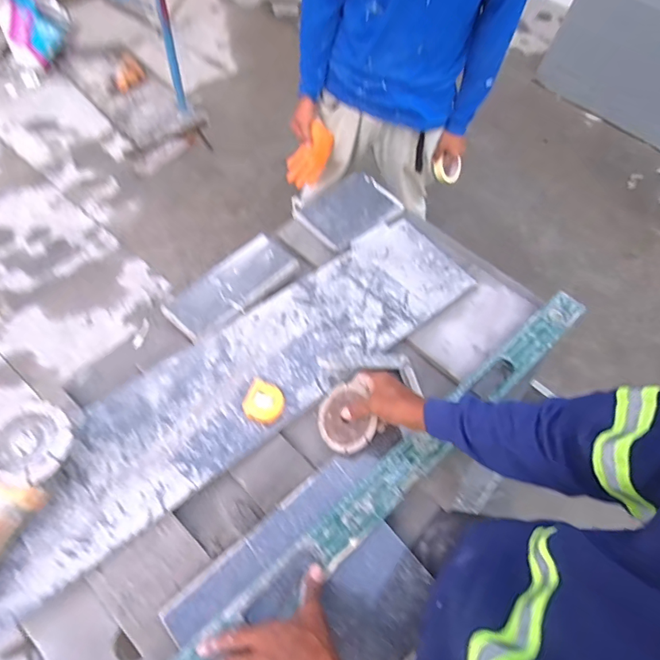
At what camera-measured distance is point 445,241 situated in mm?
966

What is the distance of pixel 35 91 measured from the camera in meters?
2.211

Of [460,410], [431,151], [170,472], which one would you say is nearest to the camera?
[460,410]

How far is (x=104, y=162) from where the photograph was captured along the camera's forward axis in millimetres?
2011

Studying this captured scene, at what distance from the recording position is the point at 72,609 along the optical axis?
1.899 ft

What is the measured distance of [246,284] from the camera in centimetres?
83.9

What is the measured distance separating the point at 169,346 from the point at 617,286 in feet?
6.446

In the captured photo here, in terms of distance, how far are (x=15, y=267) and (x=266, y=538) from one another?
1663mm

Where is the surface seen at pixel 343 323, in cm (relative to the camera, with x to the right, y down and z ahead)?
(2.4, -1.3, 81.6)

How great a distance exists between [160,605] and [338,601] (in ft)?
0.771

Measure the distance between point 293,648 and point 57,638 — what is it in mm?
327

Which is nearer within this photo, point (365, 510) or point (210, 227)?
point (365, 510)

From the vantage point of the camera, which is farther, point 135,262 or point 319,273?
point 135,262

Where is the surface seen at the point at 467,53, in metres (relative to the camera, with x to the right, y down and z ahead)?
(0.328, -0.659, 1.054)

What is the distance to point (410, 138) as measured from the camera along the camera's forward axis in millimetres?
1143

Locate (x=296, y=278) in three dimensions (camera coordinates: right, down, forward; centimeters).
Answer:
(-6.7, -10.0, 86.3)

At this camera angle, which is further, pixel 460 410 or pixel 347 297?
pixel 347 297

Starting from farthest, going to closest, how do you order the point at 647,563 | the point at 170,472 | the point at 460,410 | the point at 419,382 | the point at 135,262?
the point at 135,262 > the point at 419,382 > the point at 170,472 > the point at 460,410 > the point at 647,563

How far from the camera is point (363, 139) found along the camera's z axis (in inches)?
47.92

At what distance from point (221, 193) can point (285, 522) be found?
1663mm

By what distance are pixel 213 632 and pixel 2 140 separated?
237.3 centimetres

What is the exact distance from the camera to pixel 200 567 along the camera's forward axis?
0.609 meters

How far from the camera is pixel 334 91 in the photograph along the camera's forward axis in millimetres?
1123
